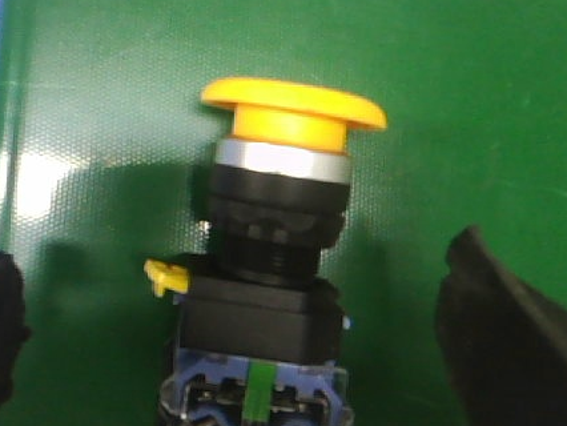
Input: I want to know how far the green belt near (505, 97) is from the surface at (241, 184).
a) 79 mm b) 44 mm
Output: a) 79 mm
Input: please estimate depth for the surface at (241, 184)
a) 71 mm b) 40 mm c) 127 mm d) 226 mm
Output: c) 127 mm
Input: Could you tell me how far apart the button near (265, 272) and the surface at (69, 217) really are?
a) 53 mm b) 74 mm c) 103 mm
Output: a) 53 mm
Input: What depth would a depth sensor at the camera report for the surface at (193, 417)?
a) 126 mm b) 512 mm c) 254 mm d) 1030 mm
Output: a) 126 mm
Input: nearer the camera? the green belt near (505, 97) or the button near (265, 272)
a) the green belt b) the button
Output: b) the button
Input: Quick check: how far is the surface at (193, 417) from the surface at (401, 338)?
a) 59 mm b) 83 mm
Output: a) 59 mm
